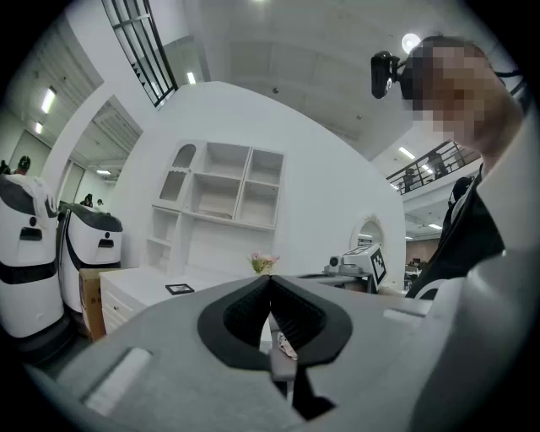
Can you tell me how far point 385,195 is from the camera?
4.466 feet

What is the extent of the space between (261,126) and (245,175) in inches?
36.57

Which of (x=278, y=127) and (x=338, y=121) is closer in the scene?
(x=278, y=127)

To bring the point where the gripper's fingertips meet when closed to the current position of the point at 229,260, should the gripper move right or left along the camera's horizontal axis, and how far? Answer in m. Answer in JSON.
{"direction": "left", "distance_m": 0.349}

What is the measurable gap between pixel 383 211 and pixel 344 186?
0.648m

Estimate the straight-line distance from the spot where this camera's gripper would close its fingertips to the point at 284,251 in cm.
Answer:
104.2

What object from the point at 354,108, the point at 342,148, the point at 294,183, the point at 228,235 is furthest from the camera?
the point at 354,108

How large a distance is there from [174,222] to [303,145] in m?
1.636

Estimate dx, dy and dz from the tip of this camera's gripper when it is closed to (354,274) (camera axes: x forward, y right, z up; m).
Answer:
(0.068, 0.136, -0.048)

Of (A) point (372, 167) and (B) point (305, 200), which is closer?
(B) point (305, 200)

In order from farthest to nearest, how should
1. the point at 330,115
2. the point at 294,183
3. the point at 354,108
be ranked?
the point at 330,115
the point at 354,108
the point at 294,183

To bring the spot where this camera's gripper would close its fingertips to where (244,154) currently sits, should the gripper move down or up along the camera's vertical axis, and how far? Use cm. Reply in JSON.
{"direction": "up", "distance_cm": 60.8}

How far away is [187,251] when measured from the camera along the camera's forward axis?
3.289 ft

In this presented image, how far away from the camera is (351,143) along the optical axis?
4.138 metres

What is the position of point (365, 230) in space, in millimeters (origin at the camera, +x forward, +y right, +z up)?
(1199, 1066, -182)

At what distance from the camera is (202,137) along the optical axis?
4.249ft

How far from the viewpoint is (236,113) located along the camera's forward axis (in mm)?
1433

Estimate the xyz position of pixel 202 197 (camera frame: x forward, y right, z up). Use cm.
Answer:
(113.4, -63.6, 15.7)

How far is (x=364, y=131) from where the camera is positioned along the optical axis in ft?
11.784

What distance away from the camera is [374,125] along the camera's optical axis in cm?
311.0

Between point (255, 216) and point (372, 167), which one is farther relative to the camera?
point (372, 167)

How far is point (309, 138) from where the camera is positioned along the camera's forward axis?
1434 mm

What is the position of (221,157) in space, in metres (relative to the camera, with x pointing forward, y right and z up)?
(1.181, -0.475, 0.574)

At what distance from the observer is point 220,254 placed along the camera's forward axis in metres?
1.043

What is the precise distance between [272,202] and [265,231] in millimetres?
274

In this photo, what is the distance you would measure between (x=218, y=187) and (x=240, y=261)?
70.9 cm

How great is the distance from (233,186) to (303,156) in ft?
2.826
